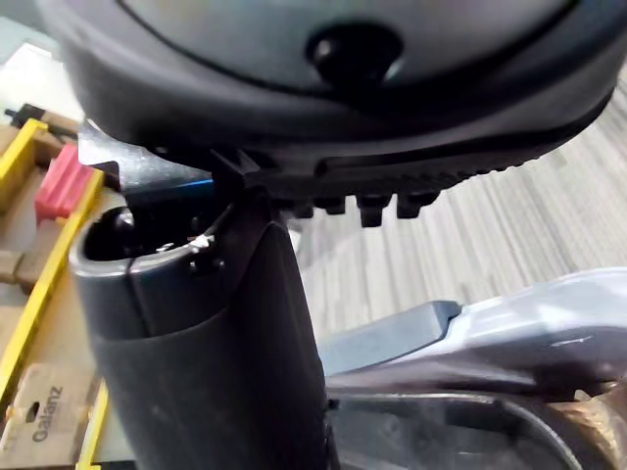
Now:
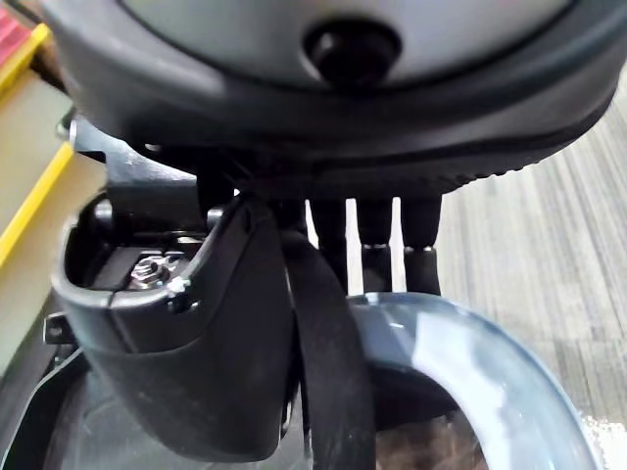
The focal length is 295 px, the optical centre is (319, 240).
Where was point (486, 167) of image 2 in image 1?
on the gripper
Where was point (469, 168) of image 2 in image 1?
on the gripper
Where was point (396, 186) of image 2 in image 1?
on the gripper
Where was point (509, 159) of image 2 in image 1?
on the gripper
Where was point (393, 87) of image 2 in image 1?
on the gripper
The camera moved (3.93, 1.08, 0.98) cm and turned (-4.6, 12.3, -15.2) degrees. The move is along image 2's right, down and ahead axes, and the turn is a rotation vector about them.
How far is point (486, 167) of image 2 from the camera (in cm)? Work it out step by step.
Match in image 1: it moves with the camera, so can't triangulate
Estimated depth ≈ 6.0 cm
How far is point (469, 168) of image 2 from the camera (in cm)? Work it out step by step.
Match in image 1: it moves with the camera, so can't triangulate
Estimated depth ≈ 5.9 cm
